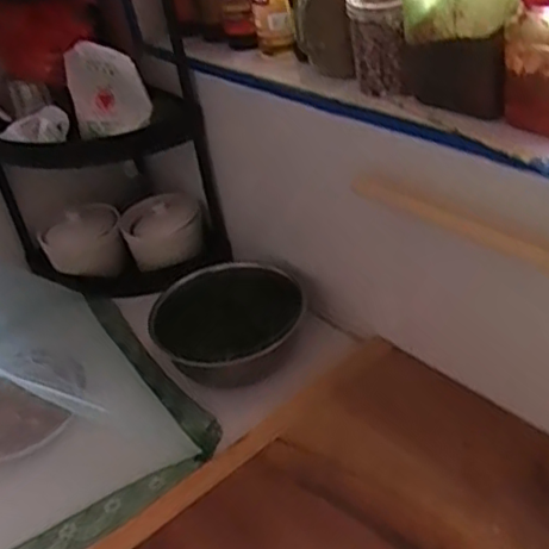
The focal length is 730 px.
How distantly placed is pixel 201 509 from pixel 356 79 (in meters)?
0.48

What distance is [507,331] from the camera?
908 millimetres

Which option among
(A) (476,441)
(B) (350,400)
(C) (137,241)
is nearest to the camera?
(A) (476,441)

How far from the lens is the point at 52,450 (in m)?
0.88

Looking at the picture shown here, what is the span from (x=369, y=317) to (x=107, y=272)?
436mm

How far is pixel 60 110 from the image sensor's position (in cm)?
94.9

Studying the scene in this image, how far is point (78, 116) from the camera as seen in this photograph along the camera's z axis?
0.96 meters

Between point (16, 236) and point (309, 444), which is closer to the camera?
point (309, 444)

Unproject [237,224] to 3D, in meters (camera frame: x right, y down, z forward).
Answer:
(-0.057, -0.078, 1.138)

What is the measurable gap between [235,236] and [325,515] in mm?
531

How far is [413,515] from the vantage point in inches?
27.73

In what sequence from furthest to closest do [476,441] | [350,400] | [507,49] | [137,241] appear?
[137,241], [350,400], [476,441], [507,49]

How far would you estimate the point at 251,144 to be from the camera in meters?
1.07

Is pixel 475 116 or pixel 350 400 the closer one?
pixel 475 116

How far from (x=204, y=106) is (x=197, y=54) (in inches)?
2.68

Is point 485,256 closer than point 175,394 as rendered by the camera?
Yes

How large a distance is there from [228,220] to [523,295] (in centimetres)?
45.4

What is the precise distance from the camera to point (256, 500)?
747 millimetres

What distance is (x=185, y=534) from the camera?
2.423ft

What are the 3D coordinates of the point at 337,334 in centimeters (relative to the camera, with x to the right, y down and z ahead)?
(8.1, 7.6, 95.2)

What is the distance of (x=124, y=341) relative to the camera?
1037 mm

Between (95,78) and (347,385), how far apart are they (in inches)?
19.98

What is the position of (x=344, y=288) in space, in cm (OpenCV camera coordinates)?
(9.0, 1.8, 94.6)
